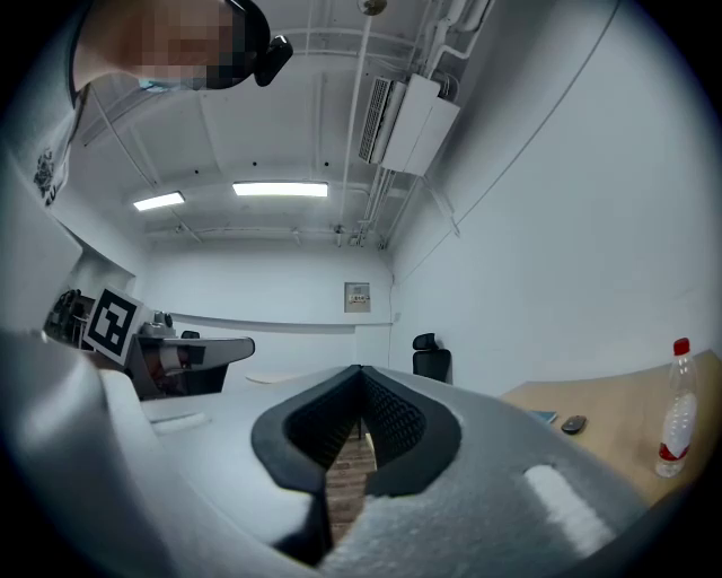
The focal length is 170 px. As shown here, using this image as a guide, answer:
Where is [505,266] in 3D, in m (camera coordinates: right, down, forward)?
(0.983, -0.110, 0.950)

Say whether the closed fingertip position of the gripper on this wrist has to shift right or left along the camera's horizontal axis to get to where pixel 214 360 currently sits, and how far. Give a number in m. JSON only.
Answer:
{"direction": "left", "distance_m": 0.147}

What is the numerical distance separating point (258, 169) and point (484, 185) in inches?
105.28

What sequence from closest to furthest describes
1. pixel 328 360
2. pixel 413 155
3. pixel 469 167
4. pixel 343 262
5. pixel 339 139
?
1. pixel 469 167
2. pixel 413 155
3. pixel 339 139
4. pixel 328 360
5. pixel 343 262

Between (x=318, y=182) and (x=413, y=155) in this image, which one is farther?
(x=318, y=182)

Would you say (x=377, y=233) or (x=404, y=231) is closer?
(x=404, y=231)

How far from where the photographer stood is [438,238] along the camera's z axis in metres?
1.75

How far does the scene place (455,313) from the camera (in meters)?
1.48

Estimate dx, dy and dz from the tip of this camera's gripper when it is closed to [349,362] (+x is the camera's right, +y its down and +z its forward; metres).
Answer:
(-0.196, 1.242, 2.488)

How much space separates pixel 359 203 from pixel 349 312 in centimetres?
177.5

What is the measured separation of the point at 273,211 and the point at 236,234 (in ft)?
3.14

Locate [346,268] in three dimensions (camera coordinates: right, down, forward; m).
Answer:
(-0.268, -0.272, 3.053)

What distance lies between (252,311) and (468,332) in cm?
301.2

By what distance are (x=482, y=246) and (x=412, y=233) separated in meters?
1.29

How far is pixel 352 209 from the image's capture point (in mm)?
2661

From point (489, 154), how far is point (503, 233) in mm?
667

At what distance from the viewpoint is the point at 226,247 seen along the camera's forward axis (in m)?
2.75

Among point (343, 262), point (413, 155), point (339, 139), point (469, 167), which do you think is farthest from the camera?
point (343, 262)

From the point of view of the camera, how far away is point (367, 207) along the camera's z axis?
7.927 feet

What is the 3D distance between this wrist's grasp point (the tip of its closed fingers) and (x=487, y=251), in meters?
1.42

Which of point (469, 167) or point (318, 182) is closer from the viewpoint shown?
point (469, 167)

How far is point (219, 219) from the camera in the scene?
250.7cm

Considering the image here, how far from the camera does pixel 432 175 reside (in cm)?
176.6

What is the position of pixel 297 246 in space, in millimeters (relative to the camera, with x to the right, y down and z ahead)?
(-1202, -680, 3017)

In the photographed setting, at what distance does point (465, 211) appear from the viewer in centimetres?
132.0

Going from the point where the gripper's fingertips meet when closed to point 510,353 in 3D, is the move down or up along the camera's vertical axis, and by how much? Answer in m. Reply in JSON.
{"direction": "down", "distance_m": 0.418}

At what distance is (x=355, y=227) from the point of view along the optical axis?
9.419 feet
